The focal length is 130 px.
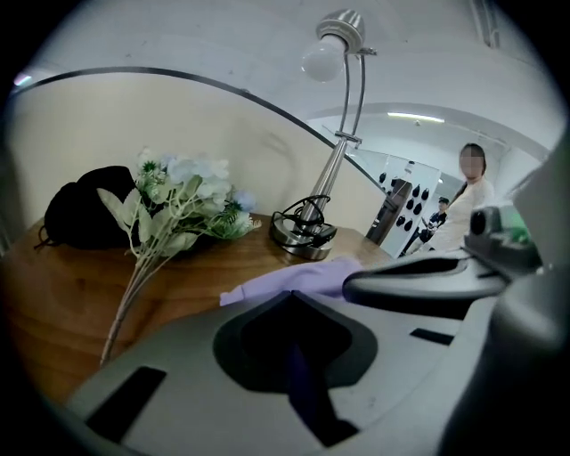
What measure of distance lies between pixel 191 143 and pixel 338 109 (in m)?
2.498

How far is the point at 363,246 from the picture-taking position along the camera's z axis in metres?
0.466

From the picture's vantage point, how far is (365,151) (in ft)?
10.403

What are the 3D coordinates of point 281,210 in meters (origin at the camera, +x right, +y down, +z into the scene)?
(-0.018, -0.047, 0.388)

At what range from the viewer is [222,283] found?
13.6cm

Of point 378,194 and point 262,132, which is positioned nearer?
point 262,132

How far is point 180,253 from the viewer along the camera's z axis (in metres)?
0.142

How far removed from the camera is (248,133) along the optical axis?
247mm

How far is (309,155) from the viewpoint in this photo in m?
0.344

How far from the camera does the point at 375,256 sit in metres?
0.412

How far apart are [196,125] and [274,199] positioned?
251 mm

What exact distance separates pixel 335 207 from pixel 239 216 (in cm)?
40.3

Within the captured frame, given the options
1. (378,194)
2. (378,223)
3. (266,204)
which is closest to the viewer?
(266,204)

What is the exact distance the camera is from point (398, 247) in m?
2.411

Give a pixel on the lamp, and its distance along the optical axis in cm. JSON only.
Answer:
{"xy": [304, 233], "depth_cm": 27.6}

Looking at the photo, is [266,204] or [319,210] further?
[266,204]

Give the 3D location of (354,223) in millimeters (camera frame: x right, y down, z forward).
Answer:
(340, -14, 642)

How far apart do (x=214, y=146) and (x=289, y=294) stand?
293 millimetres
